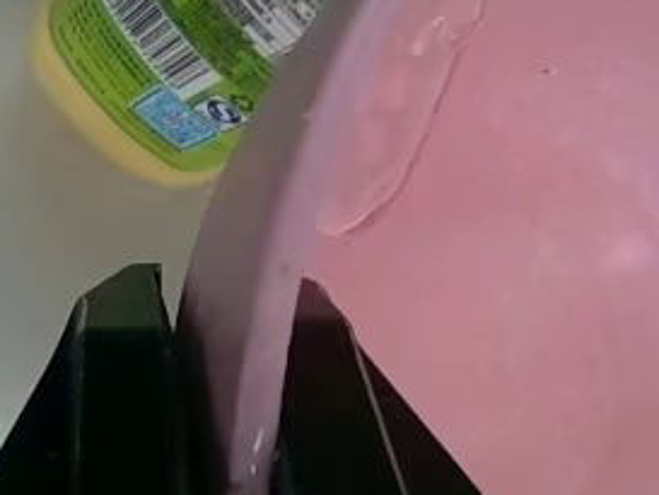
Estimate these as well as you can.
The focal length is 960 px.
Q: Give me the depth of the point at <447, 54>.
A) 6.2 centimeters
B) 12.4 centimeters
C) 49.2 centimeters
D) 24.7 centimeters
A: B
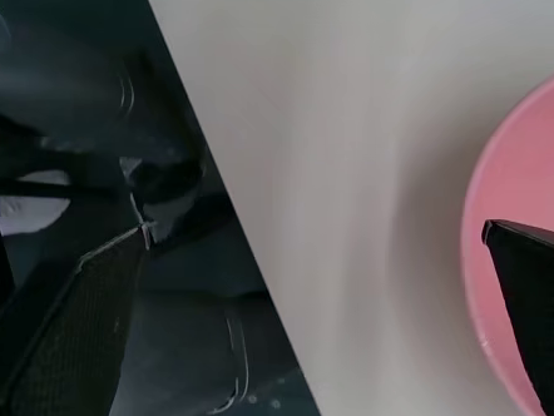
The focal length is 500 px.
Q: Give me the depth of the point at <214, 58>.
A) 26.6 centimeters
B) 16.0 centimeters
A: A
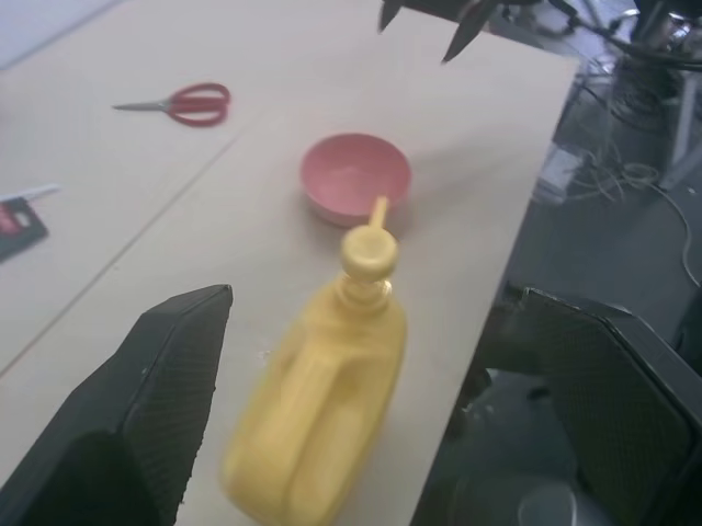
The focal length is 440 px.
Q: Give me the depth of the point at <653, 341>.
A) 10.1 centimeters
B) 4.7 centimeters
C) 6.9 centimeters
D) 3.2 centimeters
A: C
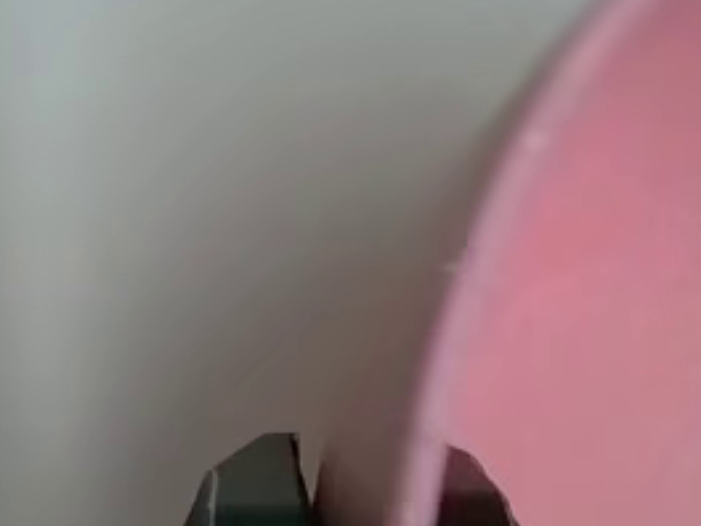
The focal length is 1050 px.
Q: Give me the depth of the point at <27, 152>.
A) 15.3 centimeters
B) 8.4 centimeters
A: A
